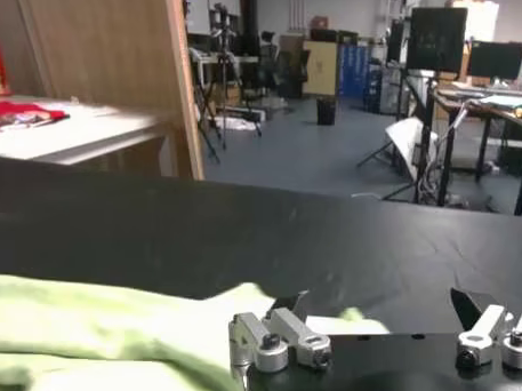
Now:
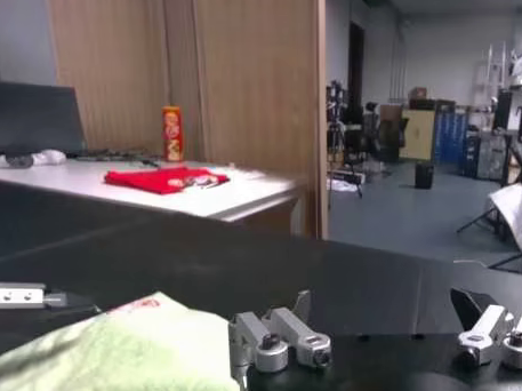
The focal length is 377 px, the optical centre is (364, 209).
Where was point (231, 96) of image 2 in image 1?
[67, 15]
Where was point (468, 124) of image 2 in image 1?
[371, 57]
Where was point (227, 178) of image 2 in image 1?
[66, 115]
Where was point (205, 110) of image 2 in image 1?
[33, 31]
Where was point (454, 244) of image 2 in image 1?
[352, 178]
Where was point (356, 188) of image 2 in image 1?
[255, 126]
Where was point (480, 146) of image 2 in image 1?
[382, 81]
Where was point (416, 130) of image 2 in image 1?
[319, 64]
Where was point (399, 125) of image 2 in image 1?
[300, 57]
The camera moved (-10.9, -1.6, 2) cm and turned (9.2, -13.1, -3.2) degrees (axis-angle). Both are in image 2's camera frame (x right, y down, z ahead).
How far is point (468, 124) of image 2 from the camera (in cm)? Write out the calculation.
Same point in image 1: (371, 57)
Lens distortion: small
With the camera's turn undone = (371, 57) rotated by (-9.2, 13.1, 3.2) degrees = (463, 123)
Parallax in x = 463 - 468 = -5 px, too small to triangulate
Depth by eye ≈ 745.1 cm
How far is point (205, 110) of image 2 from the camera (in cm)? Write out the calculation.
Same point in image 1: (33, 31)
Lens distortion: small
With the camera's turn undone = (33, 31) rotated by (-9.2, 13.1, 3.2) degrees = (181, 107)
Parallax in x = 181 - 205 = -24 px
Pixels from centre = 181 - 364 = -183 px
Depth = (focal length × move right - pixels from centre × move ahead) / parallax = (377 × (-10.9) - (-183) × 2) / (-24) = (-4109.3 - (-366)) / (-24) = -3743.3 / (-24) = 156.0 cm
